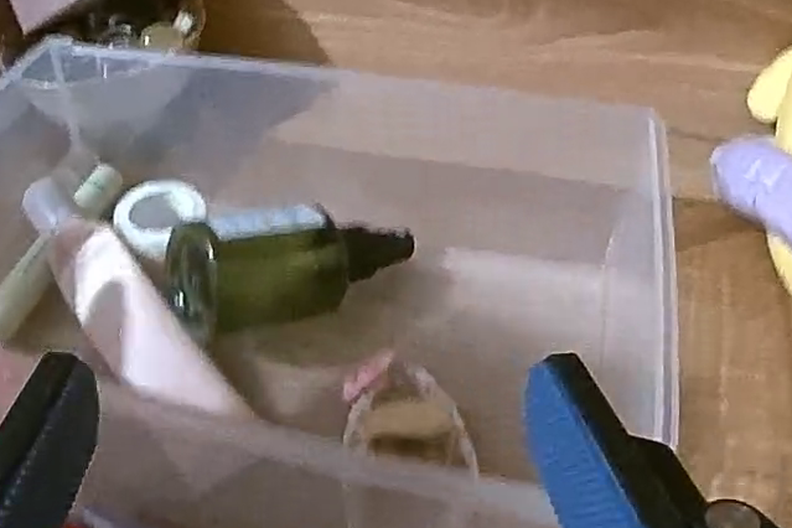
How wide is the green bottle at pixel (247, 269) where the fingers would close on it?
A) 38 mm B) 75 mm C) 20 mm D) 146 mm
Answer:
A
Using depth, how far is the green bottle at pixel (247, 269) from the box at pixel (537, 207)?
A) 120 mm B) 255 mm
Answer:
A
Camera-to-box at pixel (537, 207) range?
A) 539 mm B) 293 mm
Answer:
B
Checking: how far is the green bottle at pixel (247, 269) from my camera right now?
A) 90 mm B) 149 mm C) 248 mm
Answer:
C
